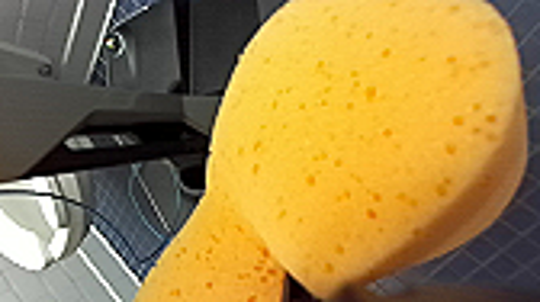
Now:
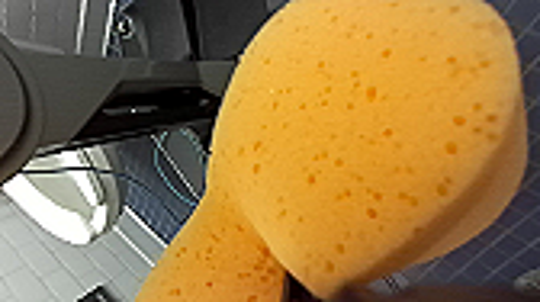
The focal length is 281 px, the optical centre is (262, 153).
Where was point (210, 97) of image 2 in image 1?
[193, 132]
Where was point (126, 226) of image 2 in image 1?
[91, 248]
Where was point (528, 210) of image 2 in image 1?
[509, 273]
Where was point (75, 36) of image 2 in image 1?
[64, 45]
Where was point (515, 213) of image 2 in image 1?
[496, 275]
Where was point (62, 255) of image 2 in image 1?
[13, 276]
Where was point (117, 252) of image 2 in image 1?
[76, 277]
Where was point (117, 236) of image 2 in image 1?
[79, 258]
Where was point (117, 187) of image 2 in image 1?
[83, 214]
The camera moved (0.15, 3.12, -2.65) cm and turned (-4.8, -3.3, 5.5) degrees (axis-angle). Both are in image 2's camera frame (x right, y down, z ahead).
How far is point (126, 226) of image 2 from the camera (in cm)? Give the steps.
In image 1: (91, 248)
Lens distortion: small
With the camera's turn undone = (91, 248) rotated by (4.8, 3.3, -5.5) degrees = (125, 234)
Disparity in y = 234 - 226 = 8 px, too small to triangulate
Estimated depth ≈ 130.9 cm
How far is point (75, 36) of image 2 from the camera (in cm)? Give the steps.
In image 1: (64, 45)
Lens distortion: small
With the camera's turn undone = (64, 45) rotated by (4.8, 3.3, -5.5) degrees = (71, 41)
Disparity in y = 41 - 36 = 5 px, too small to triangulate
Estimated depth ≈ 117.9 cm
